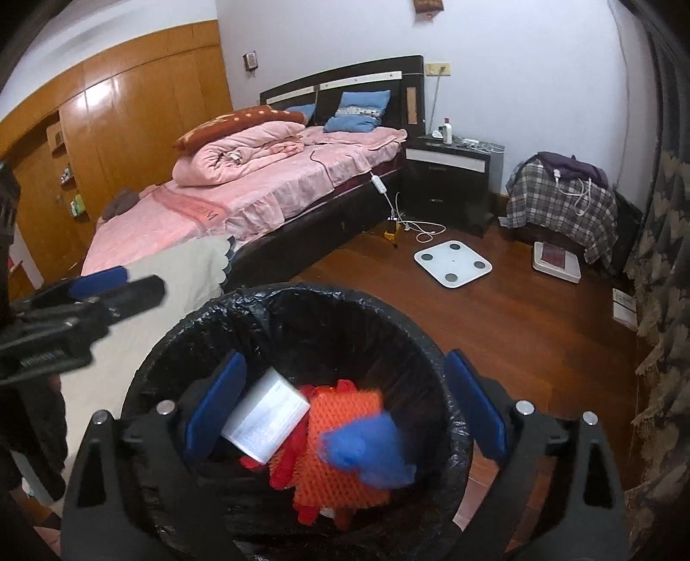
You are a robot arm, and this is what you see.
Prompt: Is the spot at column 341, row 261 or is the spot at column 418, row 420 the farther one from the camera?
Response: the spot at column 341, row 261

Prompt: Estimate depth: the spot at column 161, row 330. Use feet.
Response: around 1 ft

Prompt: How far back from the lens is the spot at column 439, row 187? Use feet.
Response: around 4 ft

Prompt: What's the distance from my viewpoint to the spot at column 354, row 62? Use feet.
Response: around 5 ft

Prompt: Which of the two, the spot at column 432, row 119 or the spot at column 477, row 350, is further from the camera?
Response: the spot at column 432, row 119

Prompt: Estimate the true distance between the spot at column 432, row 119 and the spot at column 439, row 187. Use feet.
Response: around 2 ft

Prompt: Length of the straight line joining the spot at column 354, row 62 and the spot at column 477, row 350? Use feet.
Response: around 7 ft

